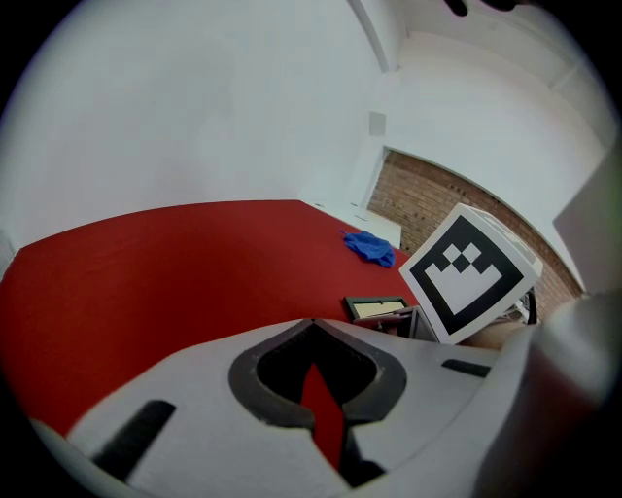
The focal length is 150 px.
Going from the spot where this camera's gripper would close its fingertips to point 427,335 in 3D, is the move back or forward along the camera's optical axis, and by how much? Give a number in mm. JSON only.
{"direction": "back", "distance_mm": 33}

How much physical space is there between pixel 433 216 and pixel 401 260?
117.5 cm

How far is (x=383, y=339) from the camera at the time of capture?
0.067 metres

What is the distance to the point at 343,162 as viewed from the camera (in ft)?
3.410

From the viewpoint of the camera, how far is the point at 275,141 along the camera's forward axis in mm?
532

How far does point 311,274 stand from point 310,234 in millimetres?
193

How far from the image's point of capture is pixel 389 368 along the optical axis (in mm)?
46

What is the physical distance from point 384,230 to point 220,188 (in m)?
0.877

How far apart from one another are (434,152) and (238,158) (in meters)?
1.550

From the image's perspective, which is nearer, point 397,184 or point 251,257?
point 251,257

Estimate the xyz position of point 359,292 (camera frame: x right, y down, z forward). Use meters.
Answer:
(0.097, 0.088, 0.281)

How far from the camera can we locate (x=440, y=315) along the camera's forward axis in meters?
0.069

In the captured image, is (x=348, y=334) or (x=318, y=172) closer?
(x=348, y=334)

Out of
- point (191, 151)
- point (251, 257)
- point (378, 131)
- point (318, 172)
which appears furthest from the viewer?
point (378, 131)

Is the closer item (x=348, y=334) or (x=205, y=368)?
(x=205, y=368)

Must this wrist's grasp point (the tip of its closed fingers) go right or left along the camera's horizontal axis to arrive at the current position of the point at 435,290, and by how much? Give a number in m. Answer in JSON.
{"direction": "right", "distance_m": 0.072}

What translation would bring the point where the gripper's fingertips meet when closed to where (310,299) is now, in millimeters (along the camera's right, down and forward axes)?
(-9, 30, 123)

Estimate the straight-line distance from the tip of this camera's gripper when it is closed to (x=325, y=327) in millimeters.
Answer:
18

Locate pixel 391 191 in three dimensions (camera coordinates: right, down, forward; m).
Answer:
(0.842, -0.605, 1.376)

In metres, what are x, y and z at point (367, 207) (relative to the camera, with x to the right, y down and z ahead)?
(0.639, -0.461, 1.559)

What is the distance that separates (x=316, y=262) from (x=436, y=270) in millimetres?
265

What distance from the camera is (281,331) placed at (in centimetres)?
8.3

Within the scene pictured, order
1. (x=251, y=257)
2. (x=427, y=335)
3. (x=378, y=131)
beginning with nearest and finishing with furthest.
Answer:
(x=427, y=335), (x=251, y=257), (x=378, y=131)

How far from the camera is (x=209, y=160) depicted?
1.252 ft

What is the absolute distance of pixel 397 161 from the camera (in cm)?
125.4

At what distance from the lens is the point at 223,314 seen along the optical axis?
6.40 inches

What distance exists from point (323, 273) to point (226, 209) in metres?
0.384
